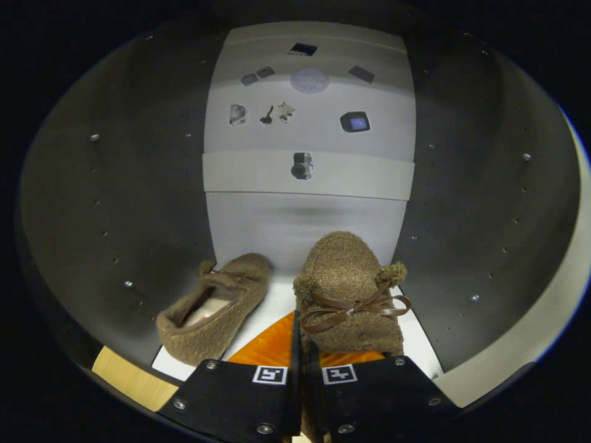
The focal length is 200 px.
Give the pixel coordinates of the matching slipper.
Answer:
(217, 314)

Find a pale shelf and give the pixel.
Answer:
(370, 178)

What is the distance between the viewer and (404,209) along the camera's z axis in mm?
276

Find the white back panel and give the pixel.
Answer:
(309, 111)

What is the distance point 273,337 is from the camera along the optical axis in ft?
0.330

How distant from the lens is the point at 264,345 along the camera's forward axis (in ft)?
0.299

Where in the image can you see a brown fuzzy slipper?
(346, 277)

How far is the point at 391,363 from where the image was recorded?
56 mm

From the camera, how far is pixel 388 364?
5.6cm

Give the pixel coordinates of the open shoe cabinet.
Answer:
[119, 203]
